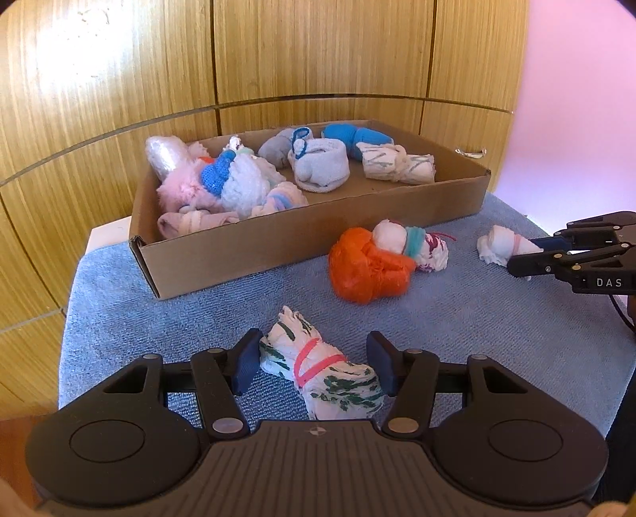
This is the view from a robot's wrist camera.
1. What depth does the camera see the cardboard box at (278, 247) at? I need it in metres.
0.202 m
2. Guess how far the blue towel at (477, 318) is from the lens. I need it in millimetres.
183 mm
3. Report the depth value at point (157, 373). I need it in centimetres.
7.7 cm
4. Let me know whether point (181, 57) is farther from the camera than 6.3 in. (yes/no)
yes
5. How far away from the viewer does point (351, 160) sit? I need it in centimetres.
36.8 cm
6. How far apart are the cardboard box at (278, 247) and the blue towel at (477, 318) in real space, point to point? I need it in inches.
5.8 in
